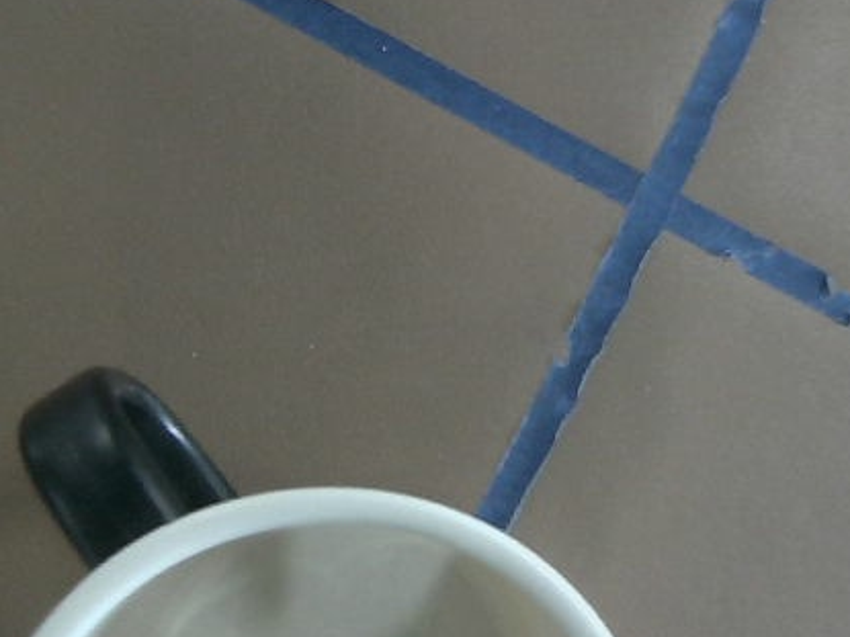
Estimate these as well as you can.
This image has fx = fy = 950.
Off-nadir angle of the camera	8 degrees
